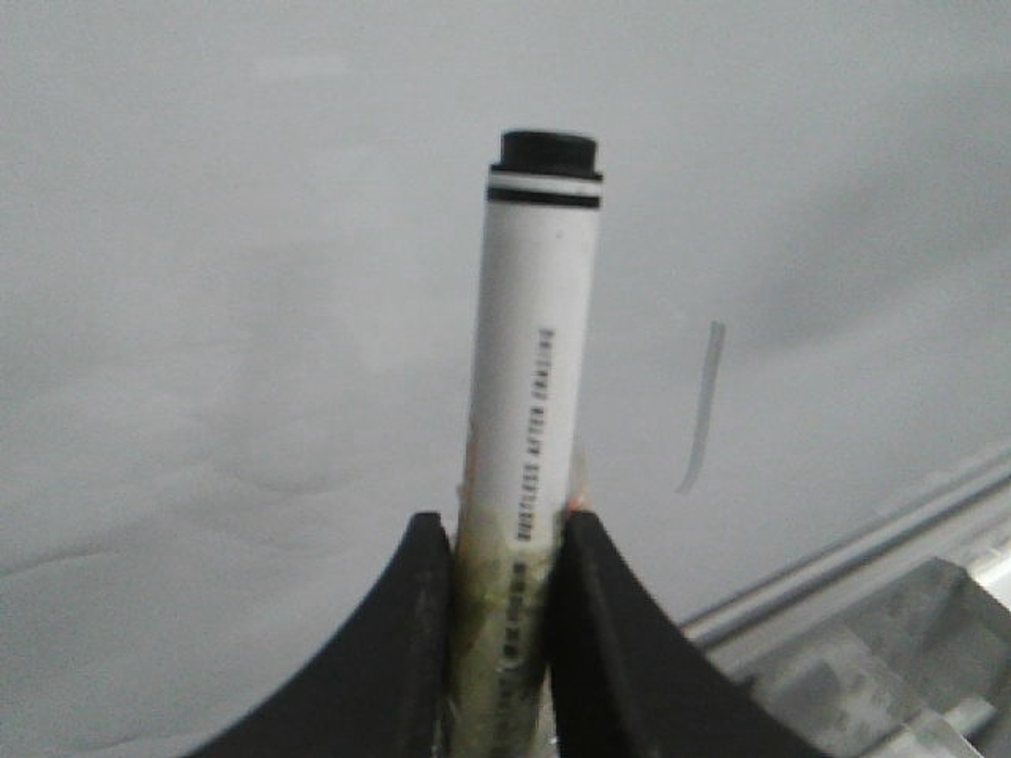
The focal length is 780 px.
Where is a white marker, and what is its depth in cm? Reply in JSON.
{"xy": [542, 213], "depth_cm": 9.4}
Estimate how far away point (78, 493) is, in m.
0.164
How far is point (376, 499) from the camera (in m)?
0.208
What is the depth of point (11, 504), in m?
0.159
